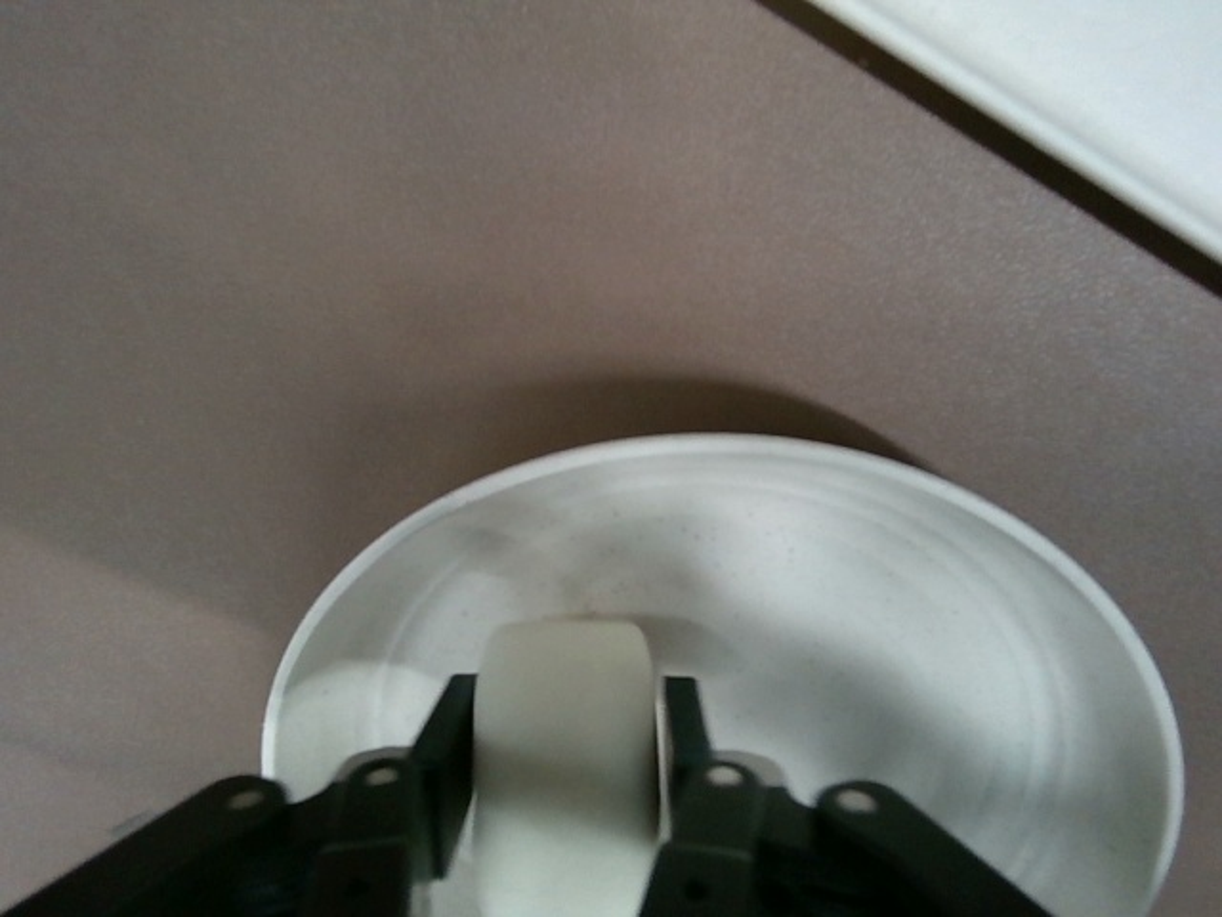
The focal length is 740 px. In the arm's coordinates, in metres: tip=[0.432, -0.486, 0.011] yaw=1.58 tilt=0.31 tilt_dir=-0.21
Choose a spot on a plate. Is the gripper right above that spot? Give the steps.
Plate: at (871, 625)
Spot straight below the gripper: (579, 694)
Error right in the image ≈ 0.063 m
Error up in the image ≈ 0.030 m
Image right, in the arm's axes = (cos(yaw), sin(yaw)) = (cos(1.58), sin(1.58)) = (-0.009, 1.000)
Image up, in the arm's axes = (-sin(yaw), cos(yaw)) = (-1.000, -0.009)
Move = error right × image right + error up × image up = 0.063 × (-0.009, 1.000) + 0.030 × (-1.000, -0.009) = (-0.031, 0.063) m
New position = tip + move = (0.432, -0.486) + (-0.031, 0.063) = (0.401, -0.423) m
Length of the move = √((-0.031)² + 0.063²) = 0.070 m
Lined up (within 0.02 m)? 0.070 ≥ 0.02, so no
